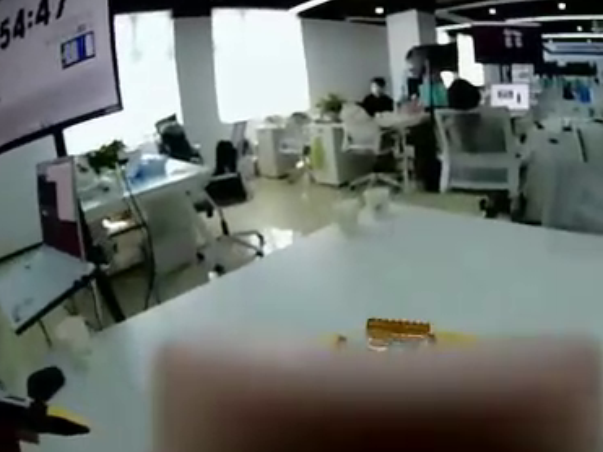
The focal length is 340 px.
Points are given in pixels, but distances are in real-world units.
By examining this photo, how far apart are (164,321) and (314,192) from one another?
134.57 inches

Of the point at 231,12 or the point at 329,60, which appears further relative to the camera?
the point at 329,60

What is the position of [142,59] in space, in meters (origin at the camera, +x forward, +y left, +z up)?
(4.021, 2.352, 2.127)

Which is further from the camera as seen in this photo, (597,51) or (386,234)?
(597,51)

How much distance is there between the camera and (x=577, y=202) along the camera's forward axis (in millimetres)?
686

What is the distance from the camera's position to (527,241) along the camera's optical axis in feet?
2.277

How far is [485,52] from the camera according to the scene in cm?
213.9

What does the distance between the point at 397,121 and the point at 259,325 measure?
323.7 centimetres

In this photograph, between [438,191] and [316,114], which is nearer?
[438,191]

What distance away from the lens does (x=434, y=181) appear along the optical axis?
3516 mm

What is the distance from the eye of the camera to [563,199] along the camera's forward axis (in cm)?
71.7

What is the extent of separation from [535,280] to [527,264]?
0.213 feet

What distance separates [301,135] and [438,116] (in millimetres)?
2850

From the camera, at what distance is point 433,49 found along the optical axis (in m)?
3.238

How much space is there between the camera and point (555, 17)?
12.576ft

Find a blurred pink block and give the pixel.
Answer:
[379, 443]

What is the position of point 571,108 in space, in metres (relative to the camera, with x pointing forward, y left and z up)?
(3.763, -3.989, 1.706)

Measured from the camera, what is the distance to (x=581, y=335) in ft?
1.266
